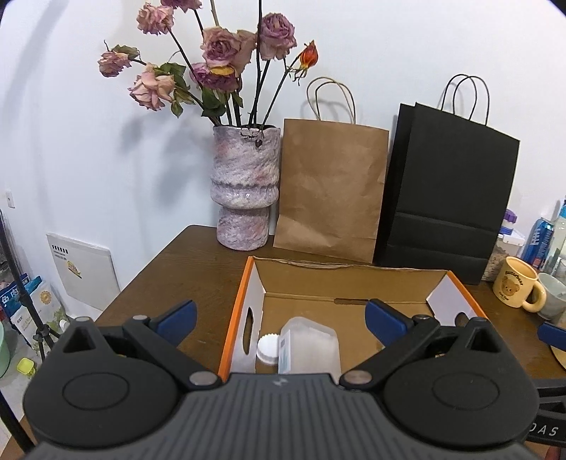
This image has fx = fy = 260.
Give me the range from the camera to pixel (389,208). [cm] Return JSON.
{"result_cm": 48.1}
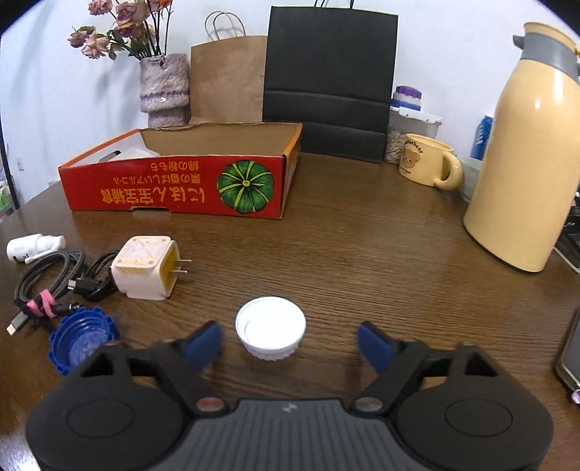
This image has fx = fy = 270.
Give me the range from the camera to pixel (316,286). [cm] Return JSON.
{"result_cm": 21.0}
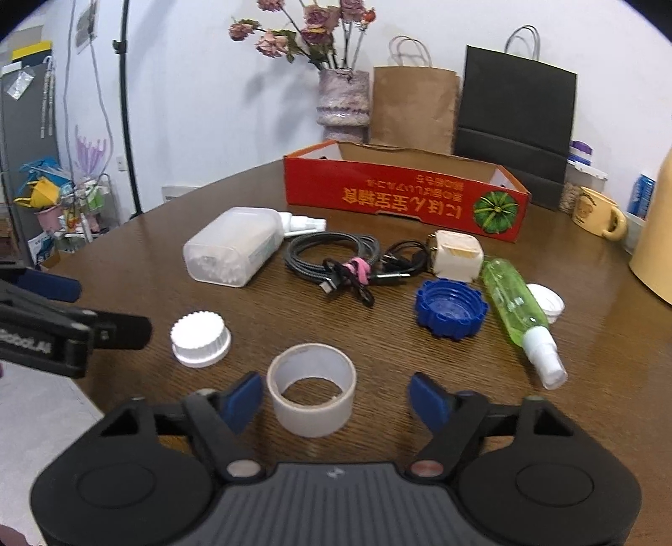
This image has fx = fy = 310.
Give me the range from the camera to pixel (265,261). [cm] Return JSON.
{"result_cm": 29.3}
